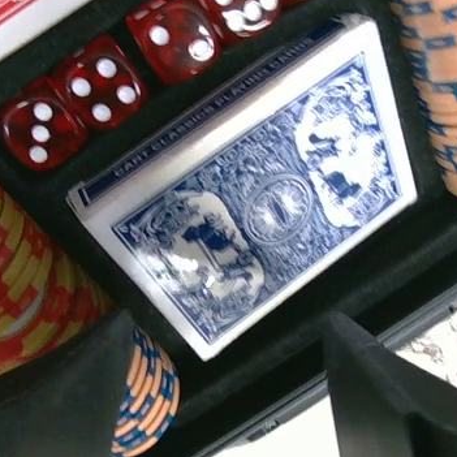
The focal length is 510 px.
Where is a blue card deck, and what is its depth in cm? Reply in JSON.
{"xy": [232, 207], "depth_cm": 13.9}
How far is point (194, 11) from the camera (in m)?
0.121
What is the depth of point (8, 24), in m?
0.109
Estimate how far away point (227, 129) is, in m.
0.130
